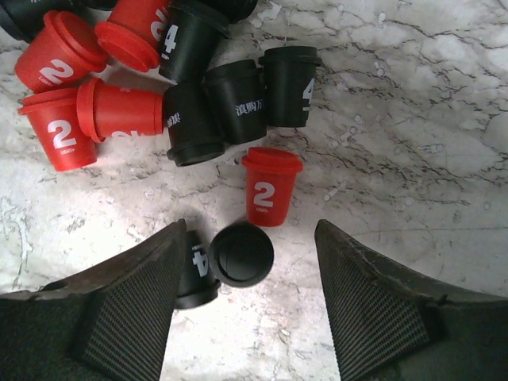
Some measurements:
Q1. Distance, please: fingertips to the red coffee capsule at (64, 51). Measure in millimeters.
A1. About 134 millimeters.

